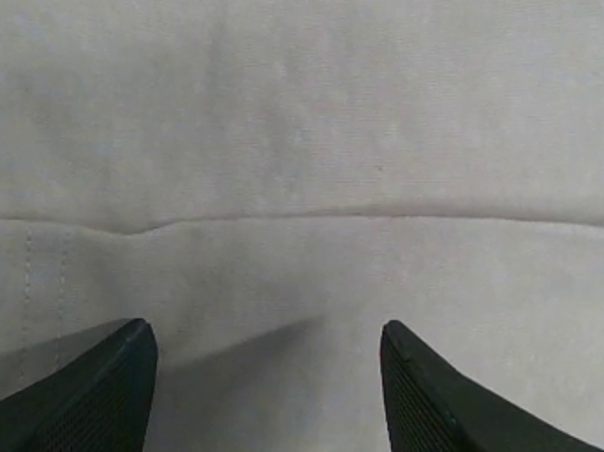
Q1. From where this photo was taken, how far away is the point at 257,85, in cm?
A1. Roughly 15.8 centimetres.

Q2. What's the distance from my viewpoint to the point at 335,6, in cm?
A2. Roughly 16.4 centimetres.

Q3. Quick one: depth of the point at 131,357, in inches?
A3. Roughly 4.9 inches.

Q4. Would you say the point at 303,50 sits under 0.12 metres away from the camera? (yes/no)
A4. No.

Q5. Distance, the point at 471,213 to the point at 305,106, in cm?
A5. Roughly 5.4 centimetres.

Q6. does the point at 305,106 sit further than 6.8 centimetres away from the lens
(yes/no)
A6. Yes.

